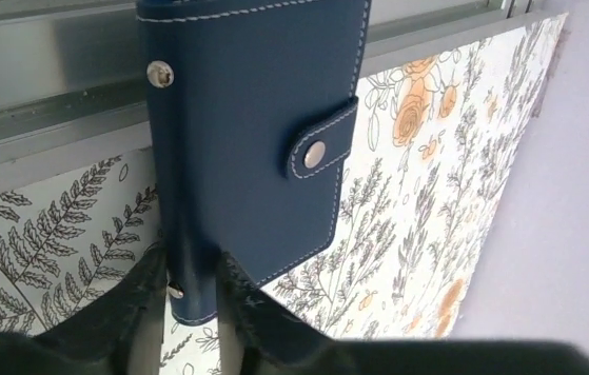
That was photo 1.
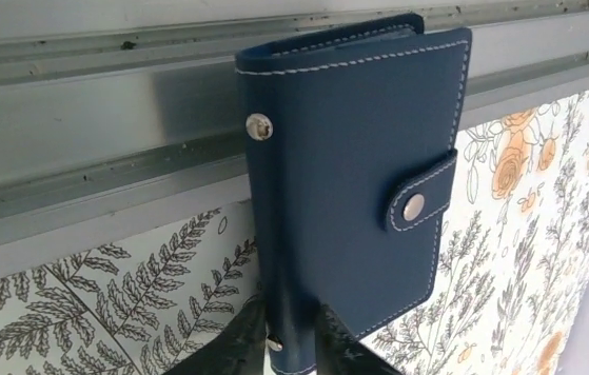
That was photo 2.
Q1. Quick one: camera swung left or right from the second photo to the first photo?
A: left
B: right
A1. B

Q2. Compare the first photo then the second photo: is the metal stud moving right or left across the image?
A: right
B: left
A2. A

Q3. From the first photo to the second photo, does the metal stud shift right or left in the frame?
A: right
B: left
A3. A

